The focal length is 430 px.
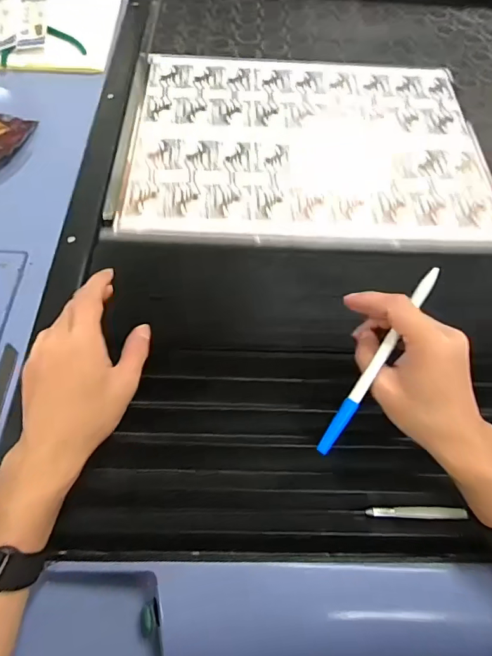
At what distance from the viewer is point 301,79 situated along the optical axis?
68.6 centimetres

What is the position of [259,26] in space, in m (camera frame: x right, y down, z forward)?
(0.024, -0.537, 0.766)

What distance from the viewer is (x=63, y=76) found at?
0.668m

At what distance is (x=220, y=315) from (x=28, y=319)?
20.7cm

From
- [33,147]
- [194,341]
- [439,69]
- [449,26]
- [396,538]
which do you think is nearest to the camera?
[396,538]

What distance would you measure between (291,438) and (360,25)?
29.72 inches

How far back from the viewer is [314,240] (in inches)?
20.28

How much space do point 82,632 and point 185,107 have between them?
25.29 inches

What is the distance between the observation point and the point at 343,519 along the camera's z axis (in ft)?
1.318

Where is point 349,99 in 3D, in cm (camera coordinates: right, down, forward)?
(16.1, -35.5, 66.8)

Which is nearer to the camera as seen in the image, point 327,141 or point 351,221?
point 351,221

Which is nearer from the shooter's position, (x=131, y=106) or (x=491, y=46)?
(x=131, y=106)

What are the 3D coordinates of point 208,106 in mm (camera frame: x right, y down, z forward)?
(-55, -330, 640)

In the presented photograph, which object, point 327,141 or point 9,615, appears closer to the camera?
point 9,615

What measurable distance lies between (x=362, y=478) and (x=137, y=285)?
12.38 inches

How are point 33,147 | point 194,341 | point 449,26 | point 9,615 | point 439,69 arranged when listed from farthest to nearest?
1. point 449,26
2. point 439,69
3. point 33,147
4. point 194,341
5. point 9,615

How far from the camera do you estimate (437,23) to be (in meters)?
0.799

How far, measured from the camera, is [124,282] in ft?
1.597

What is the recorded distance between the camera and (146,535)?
0.386 meters

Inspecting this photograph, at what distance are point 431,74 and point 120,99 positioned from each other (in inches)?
19.95

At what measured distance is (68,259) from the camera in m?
0.489

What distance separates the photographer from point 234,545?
40.4cm

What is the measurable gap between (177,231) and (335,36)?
20.59 inches
